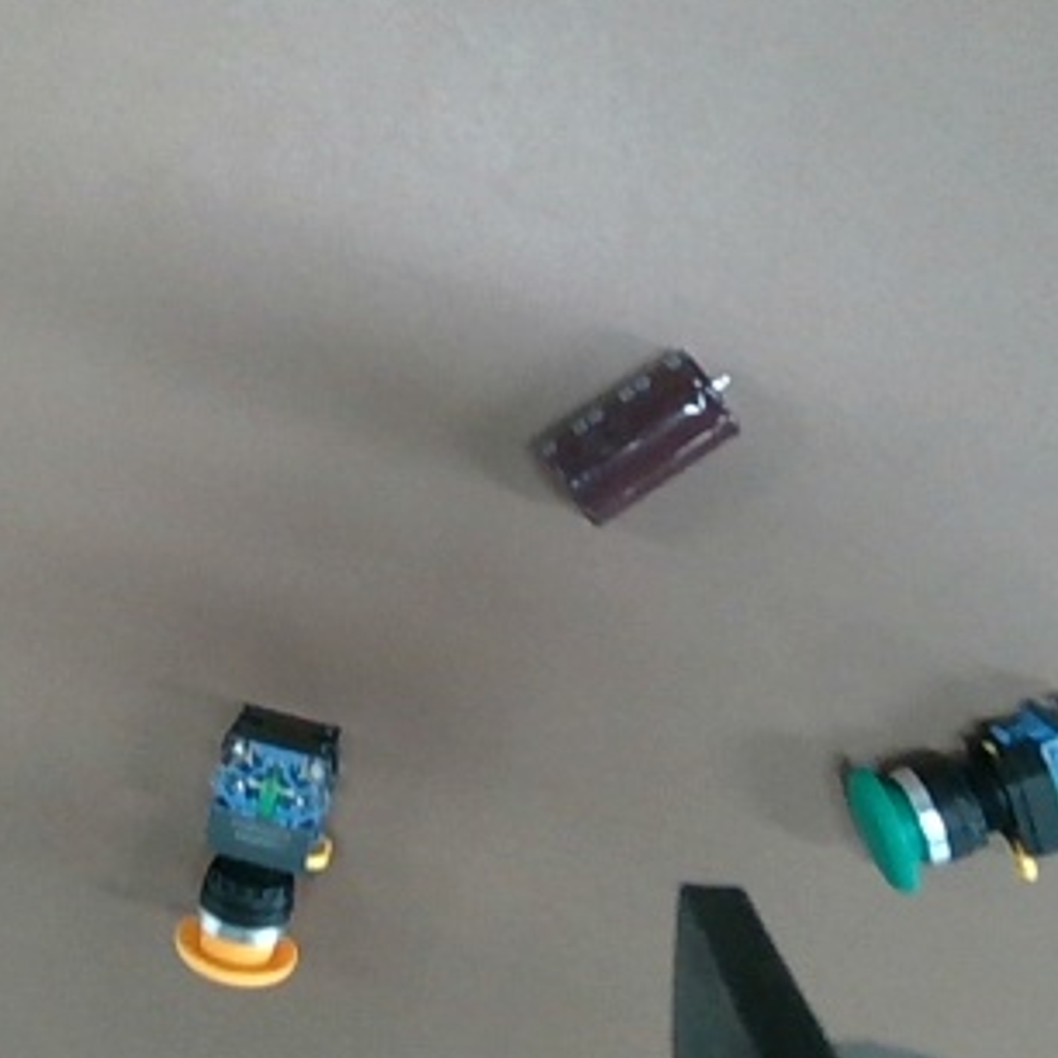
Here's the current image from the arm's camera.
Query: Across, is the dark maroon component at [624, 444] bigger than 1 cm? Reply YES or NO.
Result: YES
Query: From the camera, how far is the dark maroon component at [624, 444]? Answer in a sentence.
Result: From where the picture was taken, the dark maroon component at [624, 444] is about 38.2 cm away.
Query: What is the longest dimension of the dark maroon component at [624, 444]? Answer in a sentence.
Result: The span of the dark maroon component at [624, 444] along its longest direction is 5.5 cm.
